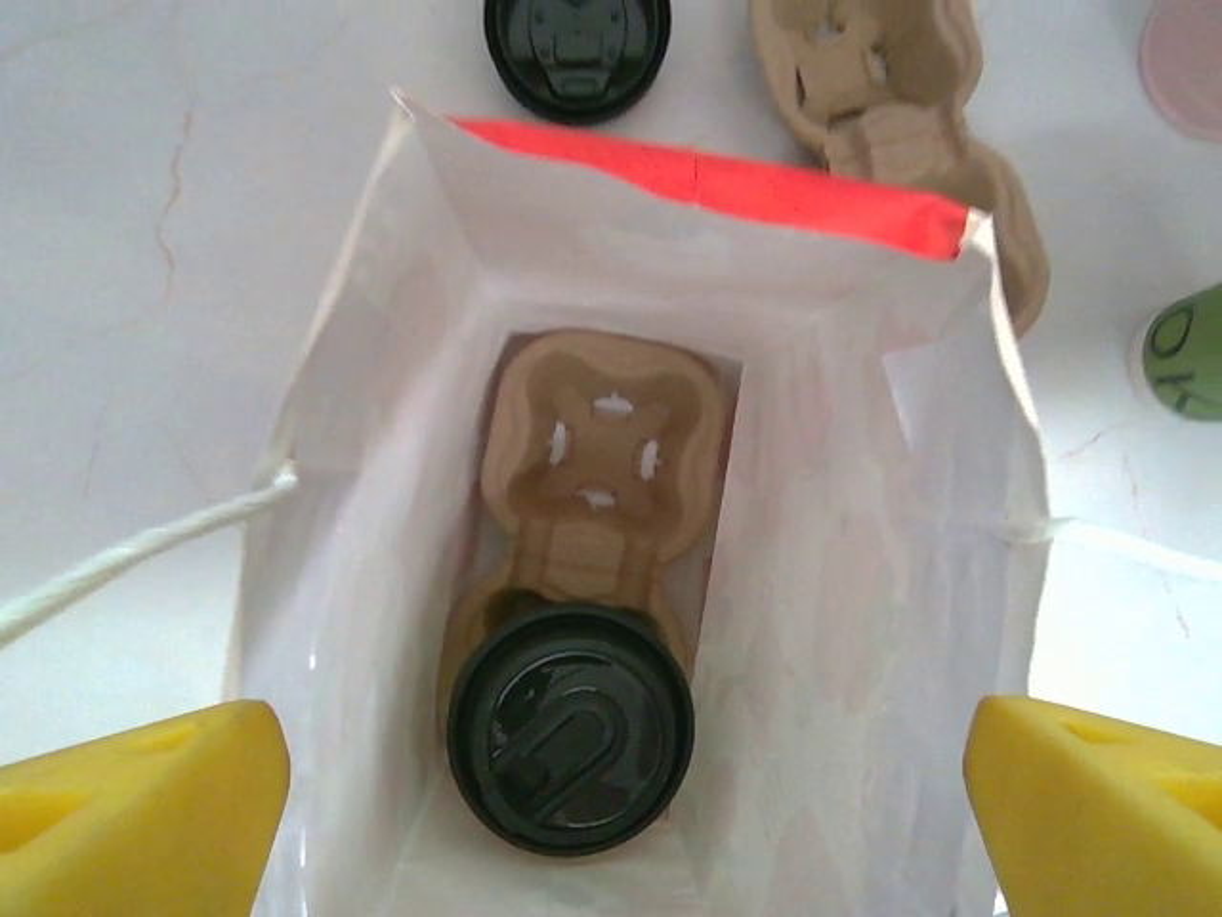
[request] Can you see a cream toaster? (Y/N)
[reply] N
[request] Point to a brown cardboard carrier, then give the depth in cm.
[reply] (x=610, y=430), 38.7 cm
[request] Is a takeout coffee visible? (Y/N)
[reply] Y
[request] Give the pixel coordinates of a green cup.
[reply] (x=1194, y=354)
